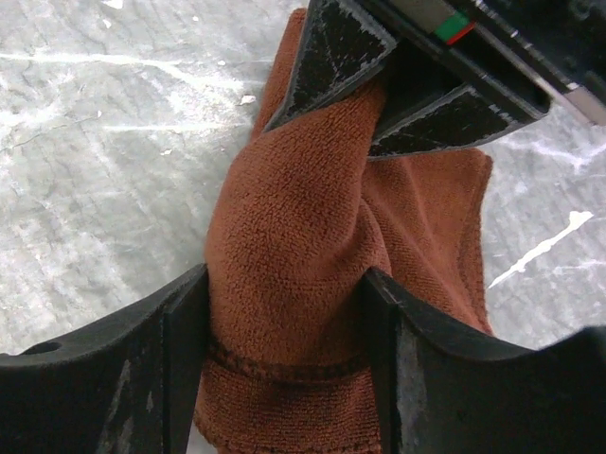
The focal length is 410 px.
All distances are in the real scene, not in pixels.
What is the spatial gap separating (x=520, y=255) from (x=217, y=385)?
18.6 cm

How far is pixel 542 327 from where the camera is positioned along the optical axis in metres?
0.23

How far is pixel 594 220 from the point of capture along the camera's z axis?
10.22 inches

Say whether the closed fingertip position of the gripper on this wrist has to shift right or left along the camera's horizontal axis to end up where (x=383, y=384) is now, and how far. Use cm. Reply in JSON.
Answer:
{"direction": "right", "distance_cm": 2.7}

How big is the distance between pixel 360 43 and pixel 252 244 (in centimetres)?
6.2

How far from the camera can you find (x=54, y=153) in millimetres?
155

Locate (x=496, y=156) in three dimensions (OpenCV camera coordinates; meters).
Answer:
(0.113, -0.041, 0.238)

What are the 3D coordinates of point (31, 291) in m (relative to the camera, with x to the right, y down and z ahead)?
(-0.097, 0.023, 0.146)

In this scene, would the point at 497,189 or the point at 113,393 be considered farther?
the point at 497,189

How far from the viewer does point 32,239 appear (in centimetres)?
14.9

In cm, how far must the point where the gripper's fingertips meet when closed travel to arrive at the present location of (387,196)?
6.4

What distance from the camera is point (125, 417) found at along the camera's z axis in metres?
0.07

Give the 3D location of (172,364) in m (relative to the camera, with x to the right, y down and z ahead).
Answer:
(-0.032, 0.034, 0.102)

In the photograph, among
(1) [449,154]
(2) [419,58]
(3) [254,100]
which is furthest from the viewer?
(1) [449,154]

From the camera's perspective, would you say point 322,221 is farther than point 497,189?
No

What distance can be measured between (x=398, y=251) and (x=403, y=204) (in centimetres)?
2.6

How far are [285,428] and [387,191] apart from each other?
4.18 inches

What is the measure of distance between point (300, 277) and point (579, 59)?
8.7cm

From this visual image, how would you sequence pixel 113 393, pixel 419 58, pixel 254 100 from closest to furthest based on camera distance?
pixel 113 393 → pixel 419 58 → pixel 254 100

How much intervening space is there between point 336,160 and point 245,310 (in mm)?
53

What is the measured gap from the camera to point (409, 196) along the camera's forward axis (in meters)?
0.19

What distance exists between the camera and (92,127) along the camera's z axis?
162 mm

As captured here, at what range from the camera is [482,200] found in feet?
0.75

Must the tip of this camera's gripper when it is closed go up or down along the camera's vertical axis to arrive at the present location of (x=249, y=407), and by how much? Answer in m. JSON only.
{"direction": "down", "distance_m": 0.039}

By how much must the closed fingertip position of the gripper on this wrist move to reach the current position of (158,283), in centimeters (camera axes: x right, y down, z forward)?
(-5.1, 0.4, 1.2)

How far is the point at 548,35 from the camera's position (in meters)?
0.09

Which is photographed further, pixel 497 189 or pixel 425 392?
pixel 497 189
